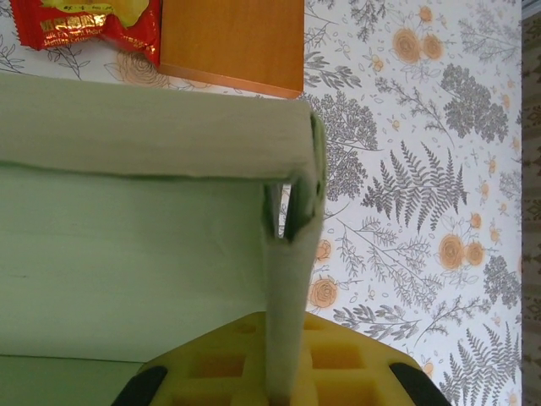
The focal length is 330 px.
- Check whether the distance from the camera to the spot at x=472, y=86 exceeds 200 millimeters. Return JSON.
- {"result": true}
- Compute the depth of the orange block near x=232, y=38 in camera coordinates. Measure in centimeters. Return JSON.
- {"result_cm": 26.4}
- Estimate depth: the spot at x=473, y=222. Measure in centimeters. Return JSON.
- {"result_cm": 39.6}
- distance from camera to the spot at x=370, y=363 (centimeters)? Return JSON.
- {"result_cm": 6.4}
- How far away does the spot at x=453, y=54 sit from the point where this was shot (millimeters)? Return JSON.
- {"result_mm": 401}
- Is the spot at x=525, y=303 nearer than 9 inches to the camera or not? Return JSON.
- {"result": false}
